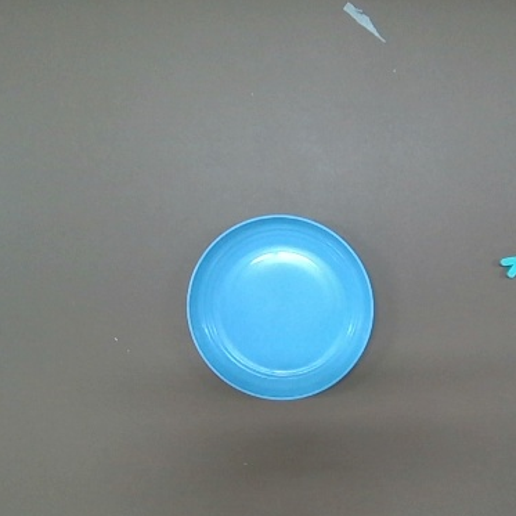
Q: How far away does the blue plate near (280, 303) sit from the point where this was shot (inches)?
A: 23.0 inches from the camera.
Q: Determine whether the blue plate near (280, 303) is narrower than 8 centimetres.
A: No
